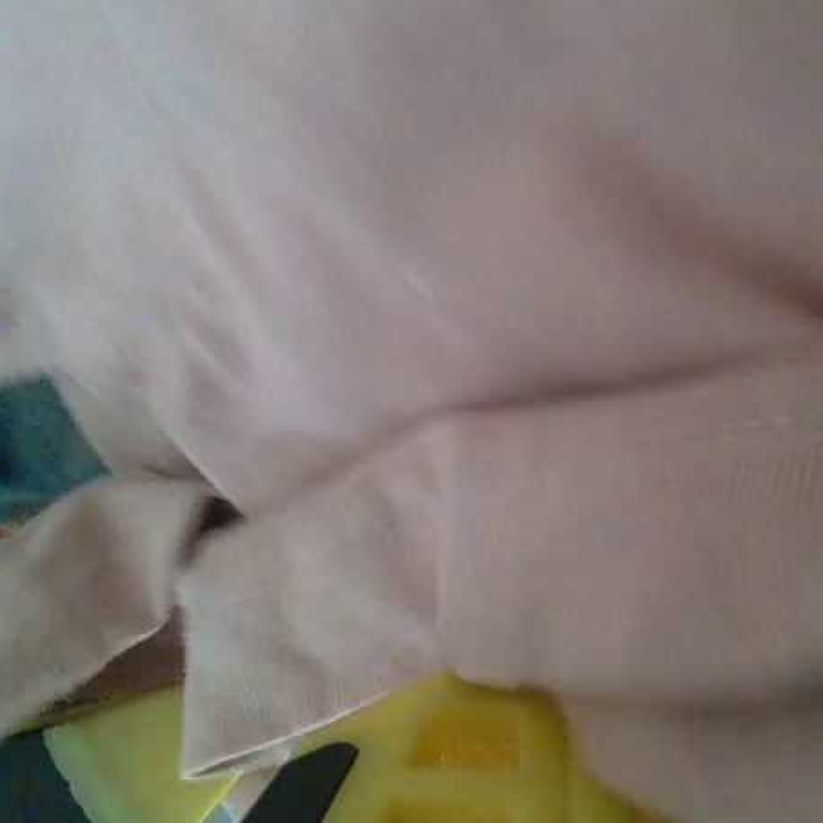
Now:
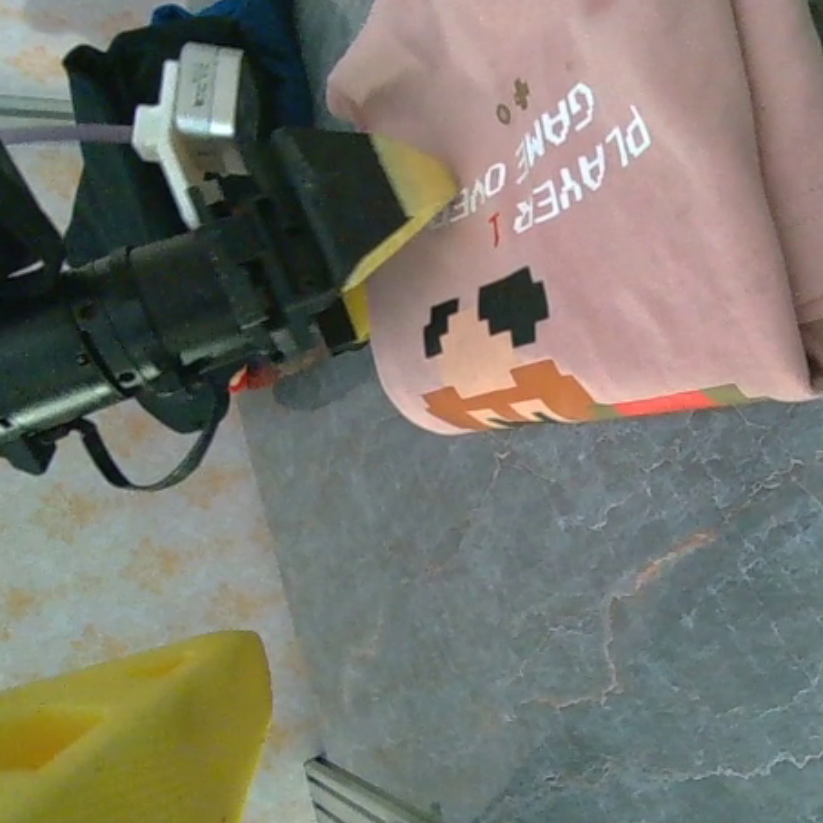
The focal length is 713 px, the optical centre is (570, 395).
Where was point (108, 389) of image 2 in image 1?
moved
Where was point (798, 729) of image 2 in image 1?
out of view
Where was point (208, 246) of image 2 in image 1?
moved
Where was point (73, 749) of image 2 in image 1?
on the gripper
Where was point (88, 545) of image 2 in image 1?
out of view
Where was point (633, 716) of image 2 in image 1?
out of view
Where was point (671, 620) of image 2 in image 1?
out of view
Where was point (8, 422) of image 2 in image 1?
moved
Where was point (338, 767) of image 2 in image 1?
out of view
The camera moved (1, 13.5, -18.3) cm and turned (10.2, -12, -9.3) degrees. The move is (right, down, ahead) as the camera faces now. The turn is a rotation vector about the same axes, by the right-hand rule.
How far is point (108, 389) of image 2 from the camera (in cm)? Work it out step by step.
Match in image 1: it moved, so can't triangulate
Estimated depth ~ 25.1 cm
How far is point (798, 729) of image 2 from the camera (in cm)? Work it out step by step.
Match in image 1: out of view, so can't triangulate
Estimated depth ~ 24.9 cm
